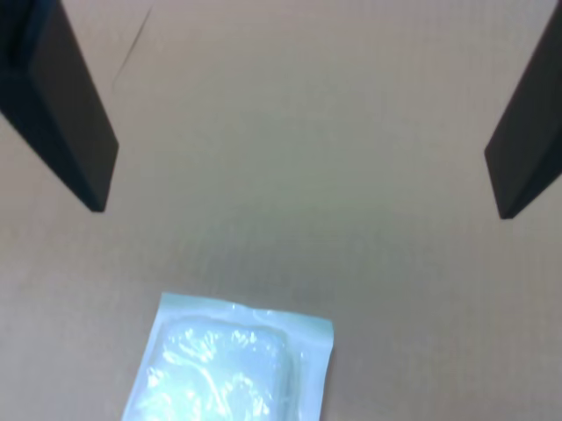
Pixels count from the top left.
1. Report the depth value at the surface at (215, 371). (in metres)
0.181 m.
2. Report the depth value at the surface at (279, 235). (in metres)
0.242 m.
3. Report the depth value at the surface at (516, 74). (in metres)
0.299 m.
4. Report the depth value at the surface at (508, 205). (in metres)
0.110 m.
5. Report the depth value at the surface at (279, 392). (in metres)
0.184 m.
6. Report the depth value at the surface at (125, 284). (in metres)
0.228 m.
